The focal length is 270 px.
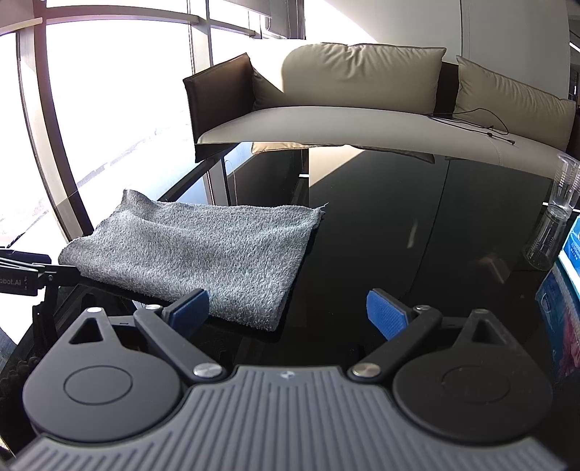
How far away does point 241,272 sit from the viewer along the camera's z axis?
22.3cm

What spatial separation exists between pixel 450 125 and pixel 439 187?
2.525 feet

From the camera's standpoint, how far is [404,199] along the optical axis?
1.113ft

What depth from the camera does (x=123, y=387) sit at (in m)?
0.044

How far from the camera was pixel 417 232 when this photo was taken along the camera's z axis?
279 millimetres

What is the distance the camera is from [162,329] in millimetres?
74

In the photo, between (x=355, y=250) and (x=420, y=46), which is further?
(x=420, y=46)

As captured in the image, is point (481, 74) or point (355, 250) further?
point (481, 74)

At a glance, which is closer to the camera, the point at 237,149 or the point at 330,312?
the point at 330,312

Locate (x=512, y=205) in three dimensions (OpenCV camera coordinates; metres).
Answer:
(0.354, -0.045, 0.322)

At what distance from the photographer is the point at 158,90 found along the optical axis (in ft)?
5.431

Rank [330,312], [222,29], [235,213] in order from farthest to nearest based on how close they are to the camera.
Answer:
[222,29] > [235,213] > [330,312]

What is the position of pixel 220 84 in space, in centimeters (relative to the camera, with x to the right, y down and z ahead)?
(-28.3, -59.2, 92.9)

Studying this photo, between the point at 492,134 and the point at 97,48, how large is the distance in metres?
2.051

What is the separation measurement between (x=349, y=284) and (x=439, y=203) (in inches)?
8.02

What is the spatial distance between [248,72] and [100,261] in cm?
129.4

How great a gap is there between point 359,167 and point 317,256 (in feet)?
0.764

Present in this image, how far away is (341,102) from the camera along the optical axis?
3.786ft

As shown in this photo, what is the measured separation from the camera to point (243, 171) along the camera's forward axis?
1.433ft

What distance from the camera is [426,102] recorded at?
1127 millimetres

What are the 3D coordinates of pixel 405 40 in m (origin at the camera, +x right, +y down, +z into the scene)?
(0.661, -1.127, 1.163)

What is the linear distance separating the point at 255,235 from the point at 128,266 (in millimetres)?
132

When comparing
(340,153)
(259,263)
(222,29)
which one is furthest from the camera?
(222,29)
